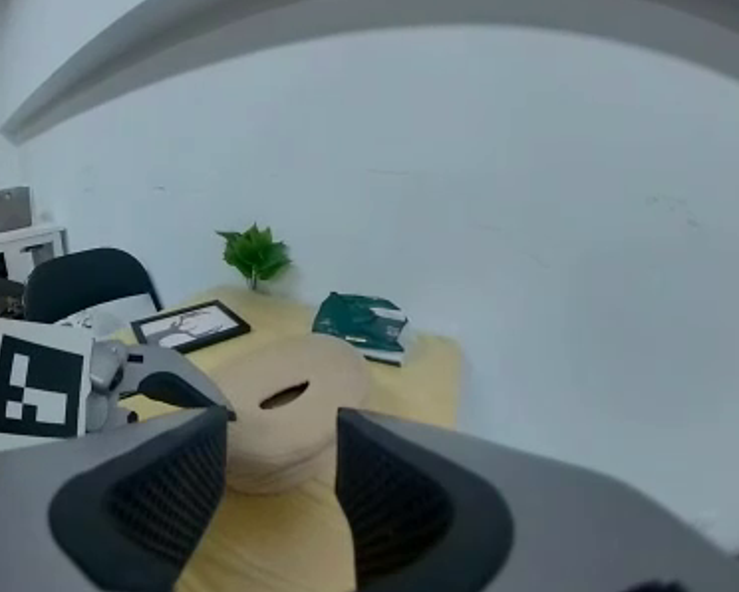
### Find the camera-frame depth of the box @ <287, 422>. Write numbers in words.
three hundred three millimetres

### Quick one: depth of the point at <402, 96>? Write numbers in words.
five hundred seven millimetres

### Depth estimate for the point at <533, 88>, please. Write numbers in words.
four hundred forty-seven millimetres

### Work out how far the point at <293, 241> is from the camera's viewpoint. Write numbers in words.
six hundred seventy-eight millimetres

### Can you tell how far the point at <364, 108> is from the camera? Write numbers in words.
five hundred thirty-two millimetres

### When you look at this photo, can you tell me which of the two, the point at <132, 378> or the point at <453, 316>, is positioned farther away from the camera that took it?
the point at <453, 316>

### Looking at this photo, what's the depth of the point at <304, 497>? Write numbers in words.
two hundred eighty-eight millimetres

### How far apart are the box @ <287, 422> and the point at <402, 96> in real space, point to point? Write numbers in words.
five hundred sixty-eight millimetres

